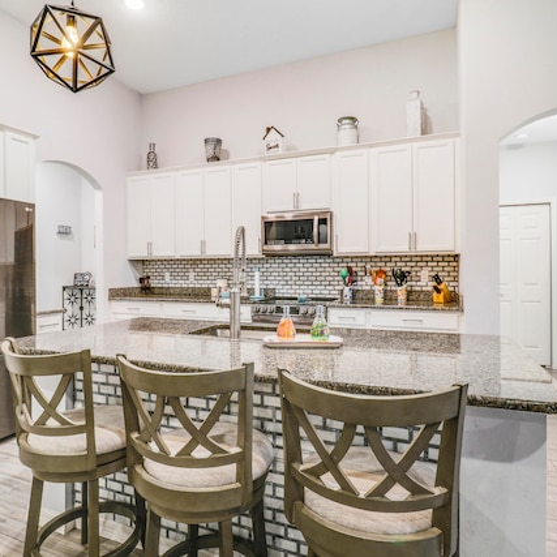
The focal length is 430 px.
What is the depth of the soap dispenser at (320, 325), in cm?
186.6
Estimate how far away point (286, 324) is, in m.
1.85
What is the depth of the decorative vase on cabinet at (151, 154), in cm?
524.2
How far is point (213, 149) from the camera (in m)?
4.87
